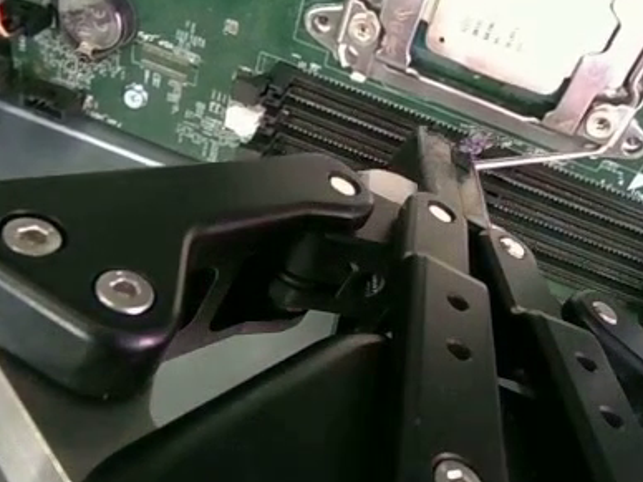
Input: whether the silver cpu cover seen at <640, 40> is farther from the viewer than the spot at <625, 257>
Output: No.
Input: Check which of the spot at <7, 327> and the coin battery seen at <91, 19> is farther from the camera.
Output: The coin battery seen at <91, 19>.
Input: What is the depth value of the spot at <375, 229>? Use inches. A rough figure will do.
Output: 4 inches.
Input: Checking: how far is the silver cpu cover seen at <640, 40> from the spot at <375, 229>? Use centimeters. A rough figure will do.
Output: 9 centimeters.
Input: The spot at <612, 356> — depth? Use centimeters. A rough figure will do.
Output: 11 centimeters.
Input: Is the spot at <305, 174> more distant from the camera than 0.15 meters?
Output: No.
